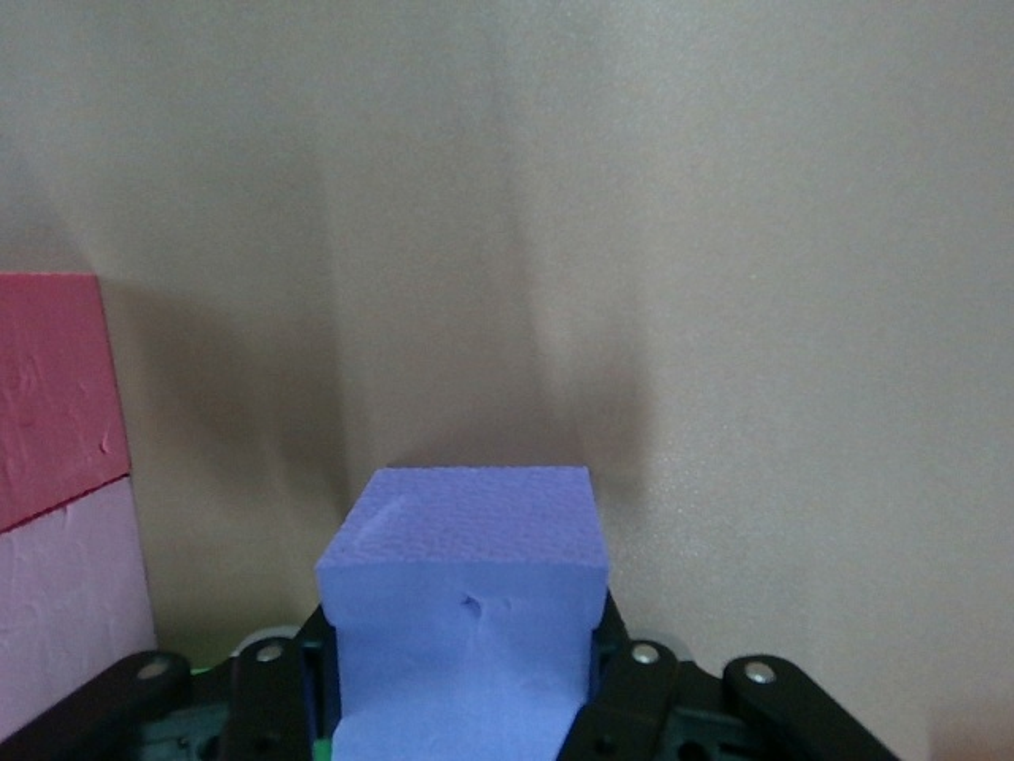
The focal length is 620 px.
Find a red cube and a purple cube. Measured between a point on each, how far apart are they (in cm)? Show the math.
Red cube: at (46, 390), depth ≈ 15.6 cm
Purple cube: at (463, 611), depth ≈ 12.4 cm
Difference in the image plane ≈ 11.8 cm
Depth difference = 15.6 − 12.4 = 3.2 cm
Straight-line distance = √(difference in the image plane² + depth difference²) = √(11.8² + 3.2²) = 12.2 cm
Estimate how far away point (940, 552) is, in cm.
17.5
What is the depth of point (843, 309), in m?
0.16
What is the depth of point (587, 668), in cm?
12.6
